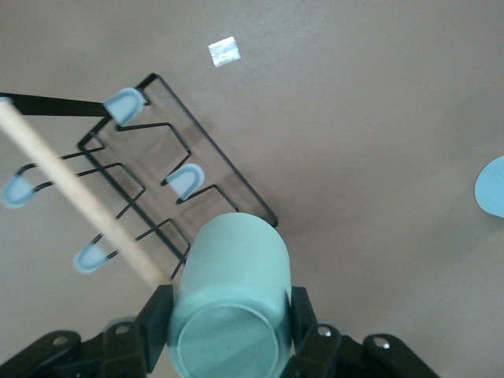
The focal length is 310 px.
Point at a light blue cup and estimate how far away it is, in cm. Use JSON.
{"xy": [230, 328], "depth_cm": 13.3}
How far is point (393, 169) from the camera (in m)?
0.358
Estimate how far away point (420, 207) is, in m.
0.367
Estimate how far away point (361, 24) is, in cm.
32.3
